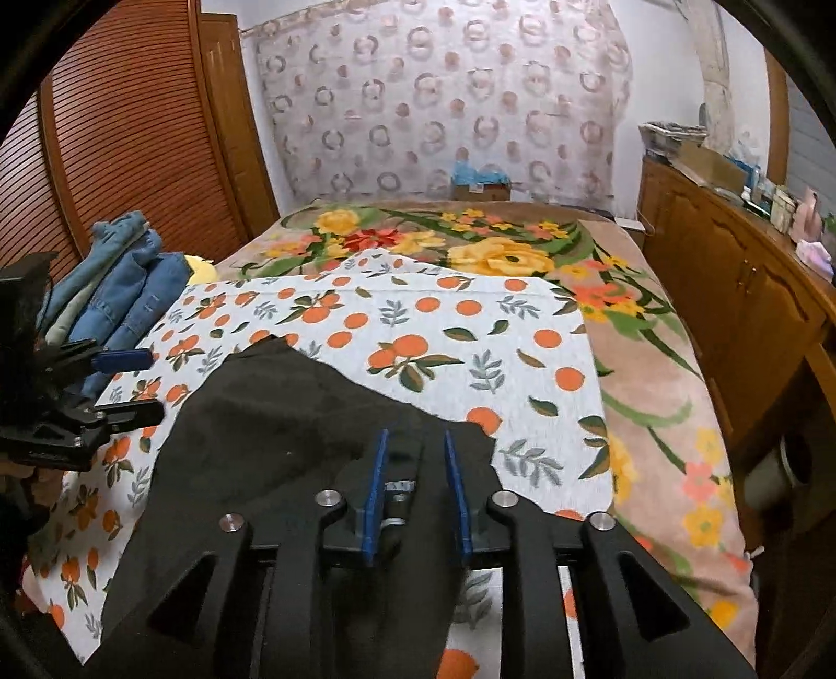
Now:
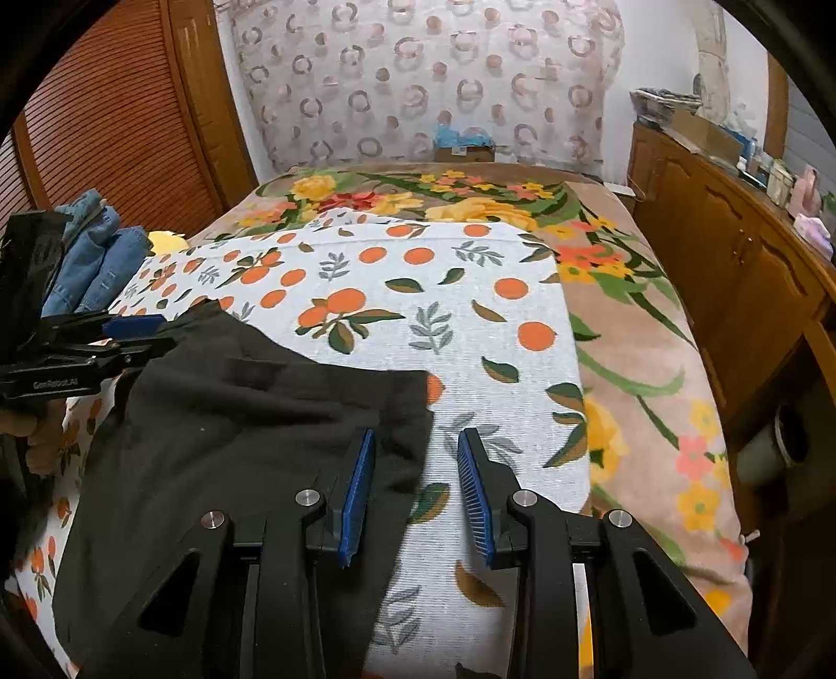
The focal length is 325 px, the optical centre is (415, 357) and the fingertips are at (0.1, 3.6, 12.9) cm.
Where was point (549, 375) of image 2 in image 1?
[580, 410]
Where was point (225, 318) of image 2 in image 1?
[295, 354]
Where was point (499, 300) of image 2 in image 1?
[538, 348]
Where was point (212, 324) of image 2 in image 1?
[284, 359]
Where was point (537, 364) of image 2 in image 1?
[571, 401]
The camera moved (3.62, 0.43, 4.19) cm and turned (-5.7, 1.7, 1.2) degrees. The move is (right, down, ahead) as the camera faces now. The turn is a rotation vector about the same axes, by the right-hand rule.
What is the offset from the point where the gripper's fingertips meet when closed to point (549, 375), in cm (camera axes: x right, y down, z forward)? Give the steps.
Match in image 1: (580, 410)
Lens distortion: too large to triangulate
Depth ≈ 16.4 cm
Right of the camera ≈ 7.2 cm
Down from the camera ≈ 1.0 cm
Offset = (right, down, depth) − fingertips = (7.2, 1.0, 16.4) − (0.1, 3.6, 12.9) = (7.1, -2.6, 3.5) cm
Between the fingers? no
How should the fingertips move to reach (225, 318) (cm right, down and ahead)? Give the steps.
Match in image 1: (295, 354)
Lens distortion: too large to triangulate
Depth ≈ 20.1 cm
Right of the camera ≈ -13.5 cm
Down from the camera ≈ -2.8 cm
Offset = (right, down, depth) − fingertips = (-13.5, -2.8, 20.1) − (0.1, 3.6, 12.9) = (-13.6, -6.4, 7.2) cm
Between the fingers? no
